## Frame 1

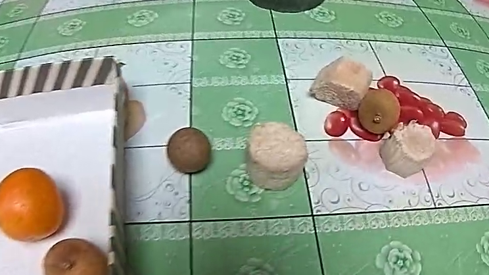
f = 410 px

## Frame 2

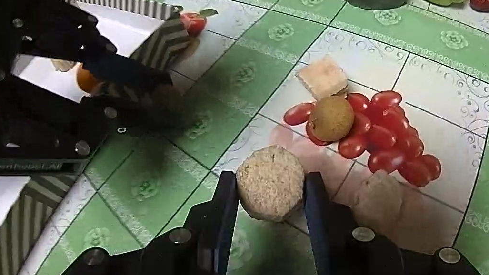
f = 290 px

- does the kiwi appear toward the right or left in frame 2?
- right
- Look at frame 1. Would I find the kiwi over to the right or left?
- right
